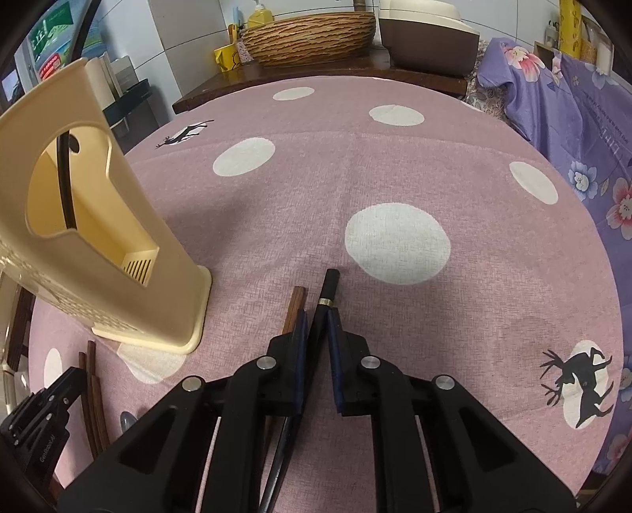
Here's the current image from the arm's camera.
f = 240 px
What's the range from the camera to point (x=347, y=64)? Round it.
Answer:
44 cm.
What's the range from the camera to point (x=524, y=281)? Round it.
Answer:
12 cm.
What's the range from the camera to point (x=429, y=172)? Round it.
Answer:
19 cm.
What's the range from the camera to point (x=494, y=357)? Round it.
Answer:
10 cm.
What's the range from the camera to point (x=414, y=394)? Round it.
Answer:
6 cm.
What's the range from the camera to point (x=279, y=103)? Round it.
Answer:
32 cm.
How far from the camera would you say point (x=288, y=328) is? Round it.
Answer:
13 cm.
